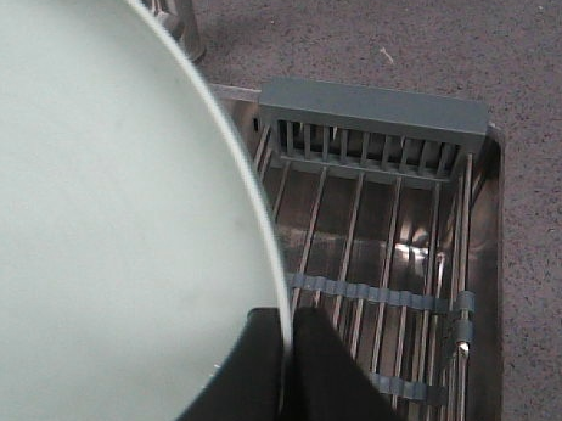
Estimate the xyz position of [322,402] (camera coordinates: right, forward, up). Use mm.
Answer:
(6, 84, -26)

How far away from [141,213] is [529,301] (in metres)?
0.311

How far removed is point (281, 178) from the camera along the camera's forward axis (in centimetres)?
52.0

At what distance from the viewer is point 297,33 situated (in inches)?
22.00

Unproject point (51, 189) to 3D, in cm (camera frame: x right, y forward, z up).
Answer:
(-5.7, 15.3, 0.5)

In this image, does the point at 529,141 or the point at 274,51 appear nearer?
the point at 529,141

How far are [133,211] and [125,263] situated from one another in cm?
1.4

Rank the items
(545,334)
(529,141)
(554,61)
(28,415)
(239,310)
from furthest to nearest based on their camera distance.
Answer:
(554,61), (529,141), (545,334), (28,415), (239,310)

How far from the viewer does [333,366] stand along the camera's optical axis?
3.68 inches

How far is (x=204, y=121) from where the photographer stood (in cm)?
12.8

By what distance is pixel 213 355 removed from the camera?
14.6 cm

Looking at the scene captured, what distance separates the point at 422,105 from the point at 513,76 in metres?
0.087

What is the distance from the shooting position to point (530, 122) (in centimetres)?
47.4

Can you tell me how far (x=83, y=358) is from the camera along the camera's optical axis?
0.159 meters

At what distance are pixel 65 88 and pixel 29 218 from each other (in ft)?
0.116

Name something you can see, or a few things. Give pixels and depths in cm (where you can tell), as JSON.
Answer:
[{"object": "plate", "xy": [48, 220], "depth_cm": 15.6}, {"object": "drying rack", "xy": [375, 220]}]

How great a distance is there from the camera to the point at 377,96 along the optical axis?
1.628 ft
